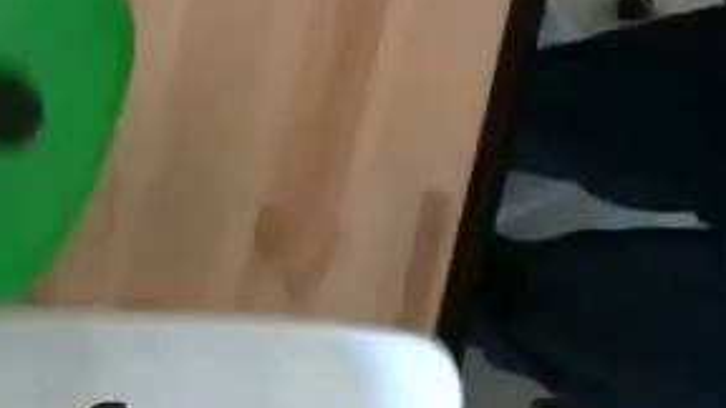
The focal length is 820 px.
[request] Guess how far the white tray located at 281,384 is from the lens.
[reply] 10.1 in
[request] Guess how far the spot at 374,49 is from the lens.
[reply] 12.2 in
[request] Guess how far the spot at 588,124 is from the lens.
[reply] 34.6 in
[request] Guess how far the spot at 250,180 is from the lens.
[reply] 10.9 in
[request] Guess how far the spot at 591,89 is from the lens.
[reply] 34.8 in
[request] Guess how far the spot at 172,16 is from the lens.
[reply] 10.1 in
